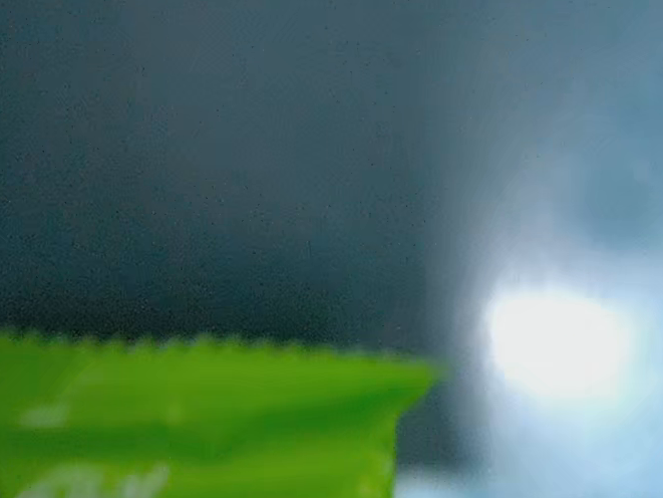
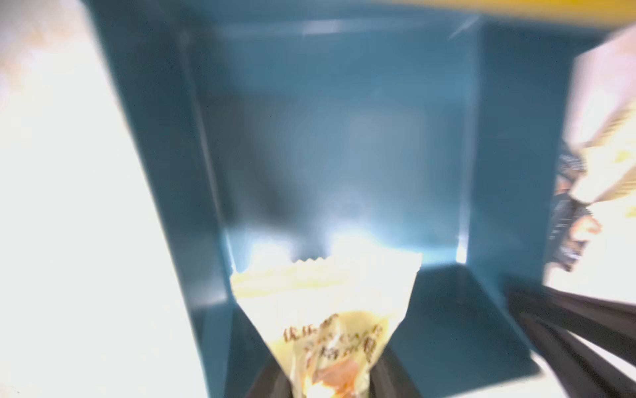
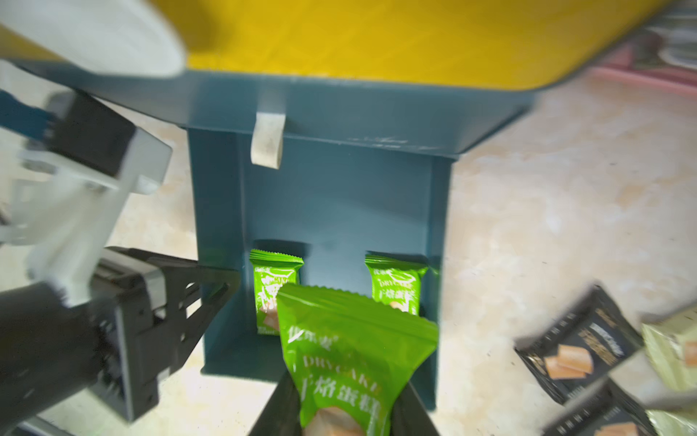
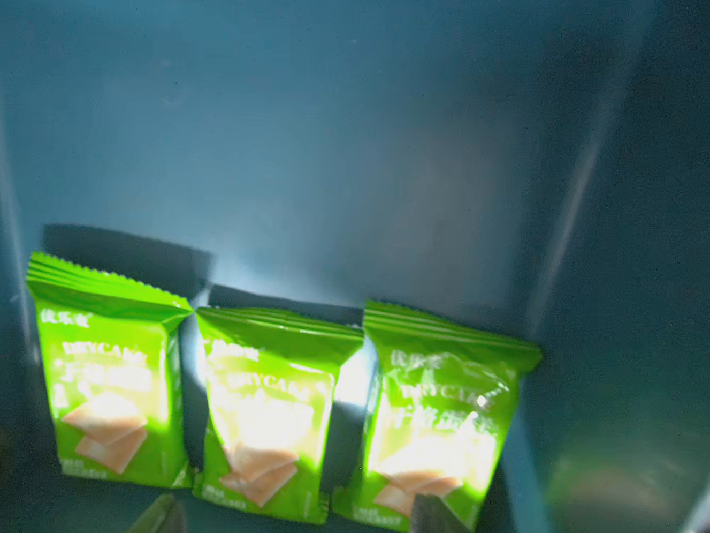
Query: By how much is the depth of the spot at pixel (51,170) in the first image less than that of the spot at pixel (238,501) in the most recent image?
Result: 3.7 cm
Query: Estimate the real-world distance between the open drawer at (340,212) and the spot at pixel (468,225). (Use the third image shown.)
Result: 11.1 cm
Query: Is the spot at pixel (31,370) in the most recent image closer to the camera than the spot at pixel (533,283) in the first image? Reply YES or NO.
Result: NO
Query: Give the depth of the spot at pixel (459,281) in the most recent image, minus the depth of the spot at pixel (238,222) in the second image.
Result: -5.5 cm
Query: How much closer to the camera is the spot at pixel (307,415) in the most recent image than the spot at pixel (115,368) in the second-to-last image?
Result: 2.2 cm
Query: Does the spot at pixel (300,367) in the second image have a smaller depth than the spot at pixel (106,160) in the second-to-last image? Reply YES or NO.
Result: YES
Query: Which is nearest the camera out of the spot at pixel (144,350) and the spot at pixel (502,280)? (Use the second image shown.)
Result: The spot at pixel (502,280)
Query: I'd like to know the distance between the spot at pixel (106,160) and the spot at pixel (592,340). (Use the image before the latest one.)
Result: 33.6 cm
